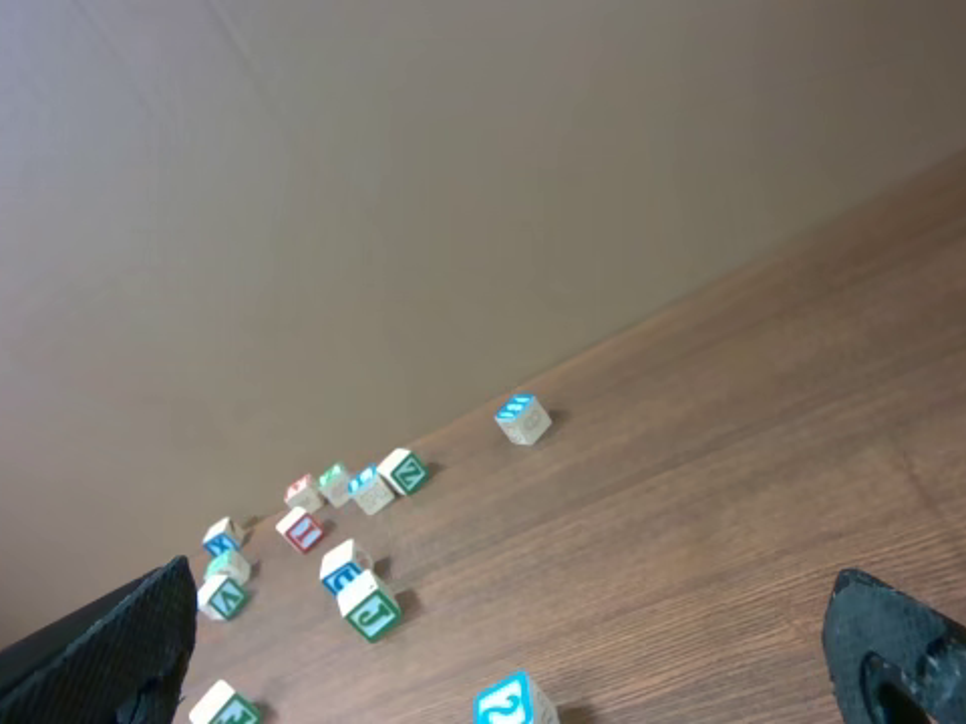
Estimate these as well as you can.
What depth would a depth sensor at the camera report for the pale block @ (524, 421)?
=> 53.9 cm.
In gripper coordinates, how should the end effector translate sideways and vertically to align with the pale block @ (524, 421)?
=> 0.8 cm to the right and 19.9 cm down.
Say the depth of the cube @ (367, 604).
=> 43.9 cm.
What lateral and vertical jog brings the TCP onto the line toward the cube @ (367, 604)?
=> 9.9 cm to the left and 26.1 cm down.
